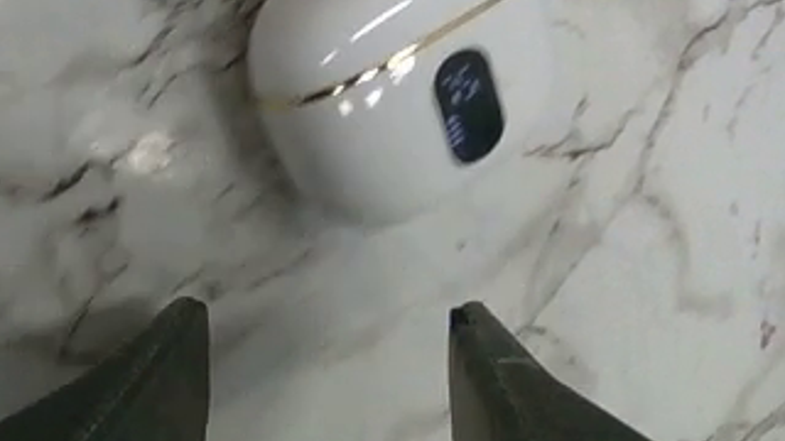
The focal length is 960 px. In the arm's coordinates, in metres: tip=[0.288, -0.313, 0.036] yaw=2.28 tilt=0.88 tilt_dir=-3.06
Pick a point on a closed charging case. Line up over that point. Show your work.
Closed charging case: at (388, 67)
Spot straight below the gripper: (265, 290)
Offset right in the image ≈ 0.008 m
Offset up in the image ≈ 0.039 m
Image right, in the arm's axes = (cos(yaw), sin(yaw)) = (cos(2.28), sin(2.28)) = (-0.651, 0.759)
Image up, in the arm's axes = (-sin(yaw), cos(yaw)) = (-0.759, -0.651)
Move = offset right × image right + offset up × image up = 0.008 × (-0.651, 0.759) + 0.039 × (-0.759, -0.651) = (-0.035, -0.019) m
Goal = tip + move = (0.288, -0.313) + (-0.035, -0.019) = (0.253, -0.332) m
Length of the move = √((-0.035)² + (-0.019)²) = 0.040 m
Lined up already (within 0.02 m)? 0.040 ≥ 0.02, so no
